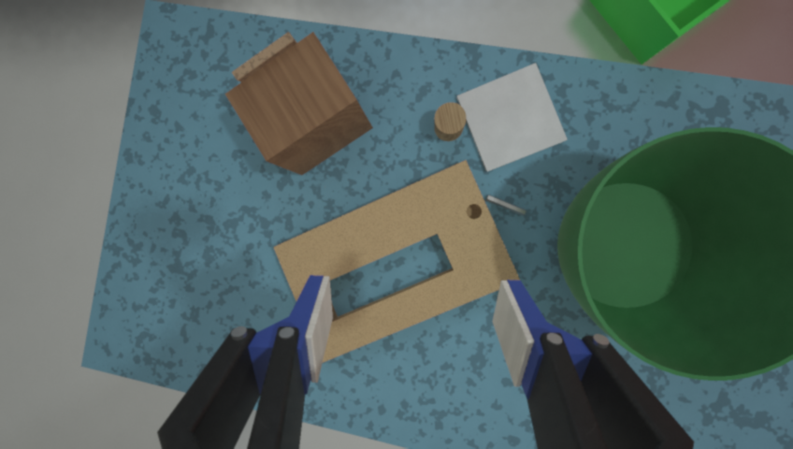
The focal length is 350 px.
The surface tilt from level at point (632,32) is 90°.
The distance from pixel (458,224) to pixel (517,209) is 5.9 centimetres.
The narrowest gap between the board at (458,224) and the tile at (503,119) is 1.6 centimetres.
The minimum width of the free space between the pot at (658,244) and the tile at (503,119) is 4.8 centimetres.
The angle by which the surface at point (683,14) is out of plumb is 90°.
